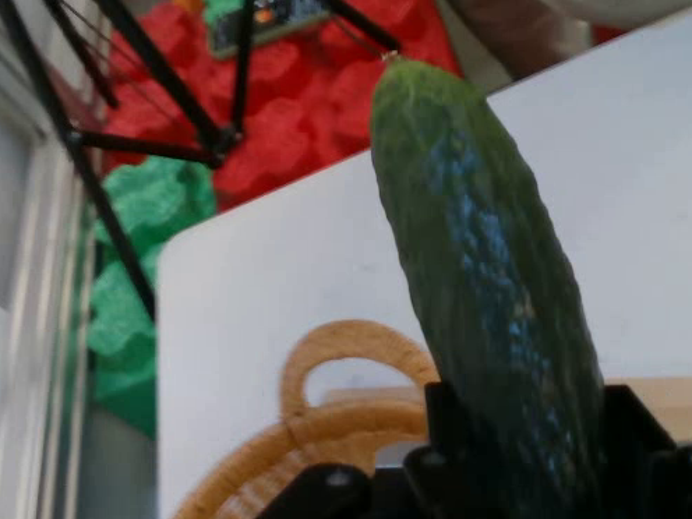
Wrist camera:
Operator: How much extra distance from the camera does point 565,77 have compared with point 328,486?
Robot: My estimate is 58.8 cm.
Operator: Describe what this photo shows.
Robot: A dark green cucumber is held by a black gripper above a white table, with a tan wicker basket beside it. Beyond the table's edge there are black metal legs, like those of a stand, and bumpy red and green material. A pale frame runs along the left side.
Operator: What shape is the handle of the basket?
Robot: A rounded arch
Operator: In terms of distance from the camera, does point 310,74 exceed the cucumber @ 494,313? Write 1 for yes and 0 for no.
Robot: 1
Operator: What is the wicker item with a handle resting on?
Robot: It is resting on the white table.
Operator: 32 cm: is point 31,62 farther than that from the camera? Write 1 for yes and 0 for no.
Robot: 1
